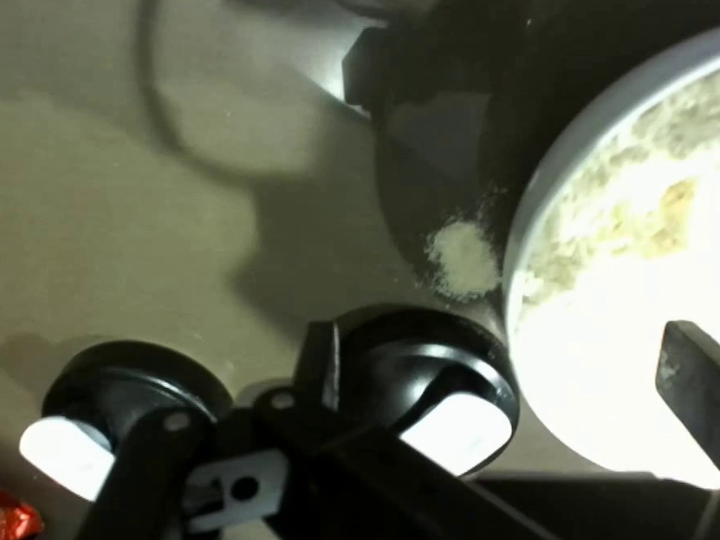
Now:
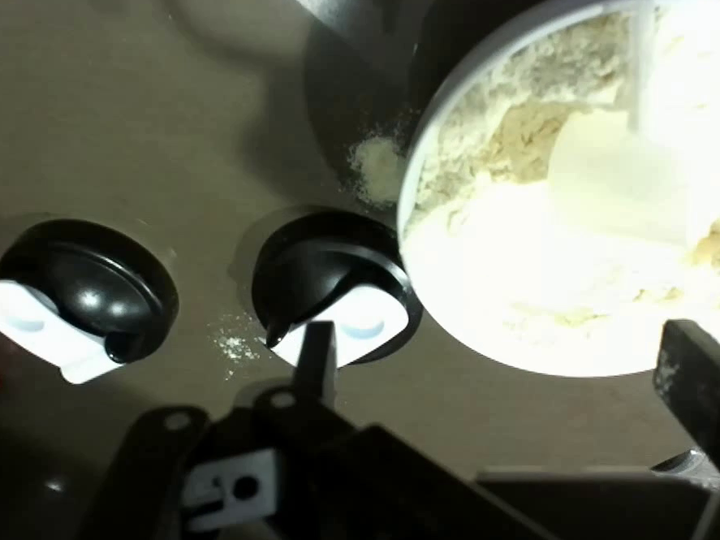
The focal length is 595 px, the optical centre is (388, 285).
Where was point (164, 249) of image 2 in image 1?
[221, 363]
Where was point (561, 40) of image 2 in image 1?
[702, 89]
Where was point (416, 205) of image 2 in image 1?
[526, 296]
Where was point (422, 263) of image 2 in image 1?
[536, 365]
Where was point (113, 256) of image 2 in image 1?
[168, 378]
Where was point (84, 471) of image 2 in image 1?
out of view
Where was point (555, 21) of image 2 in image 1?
[699, 66]
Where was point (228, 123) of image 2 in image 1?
[291, 222]
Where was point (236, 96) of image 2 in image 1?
[299, 193]
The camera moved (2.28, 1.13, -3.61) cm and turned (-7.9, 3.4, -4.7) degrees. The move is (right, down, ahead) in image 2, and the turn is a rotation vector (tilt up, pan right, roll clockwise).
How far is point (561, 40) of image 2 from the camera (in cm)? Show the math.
Same point in image 1: (702, 89)
Lens distortion: small
With the camera's turn undone = (702, 89) rotated by (7.9, -3.4, 4.7) degrees = (692, 27)
Disparity in x = 692 − 561 = 131 px
Pixels from centre = 692 − 388 = 304 px
Depth = (focal length × move right − pixels from centre × move ahead) ÷ disparity = (595 × 2.28 − 304 × (-3.61)) ÷ 131 = (1356.6 − (-1097.44)) ÷ 131 = 2454.04 ÷ 131 = 18.7 cm
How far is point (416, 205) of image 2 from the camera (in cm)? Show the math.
Same point in image 1: (526, 296)
Lens distortion: small
With the camera's turn undone = (526, 296) rotated by (7.9, -3.4, 4.7) degrees = (492, 224)
Disparity in x = 492 − 416 = 76 px
Pixels from centre = 492 − 388 = 104 px
Depth = (focal length × move right − pixels from centre × move ahead) ÷ disparity = (595 × 2.28 − 104 × (-3.61)) ÷ 76 = (1356.6 − (-375.44)) ÷ 76 = 1732.04 ÷ 76 = 22.8 cm
